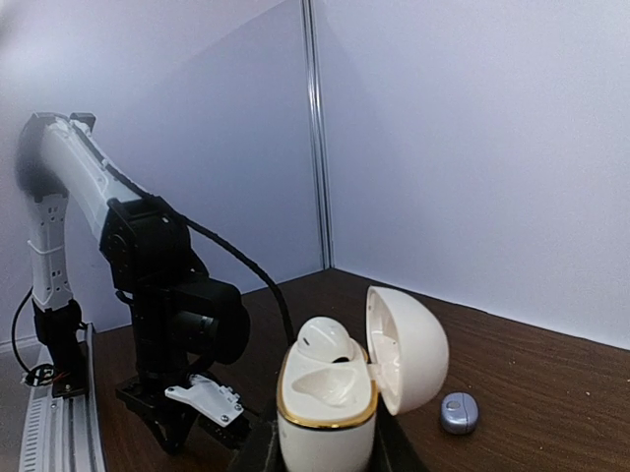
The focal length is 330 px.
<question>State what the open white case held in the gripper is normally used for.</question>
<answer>It is normally used to store and charge wireless earbuds.</answer>
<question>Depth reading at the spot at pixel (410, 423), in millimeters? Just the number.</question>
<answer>359</answer>
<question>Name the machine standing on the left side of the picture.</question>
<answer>A robot arm</answer>
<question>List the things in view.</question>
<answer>A robot arm with a black cable, an open white earbud case with an earbud in it, a small grey-blue case, a dark wooden table and pale wall panels are in view.</answer>
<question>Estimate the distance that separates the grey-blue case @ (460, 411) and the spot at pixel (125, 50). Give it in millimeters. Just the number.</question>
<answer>964</answer>
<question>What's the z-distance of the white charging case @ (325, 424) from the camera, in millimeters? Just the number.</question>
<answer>59</answer>
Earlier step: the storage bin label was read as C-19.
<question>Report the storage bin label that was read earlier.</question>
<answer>C-19</answer>
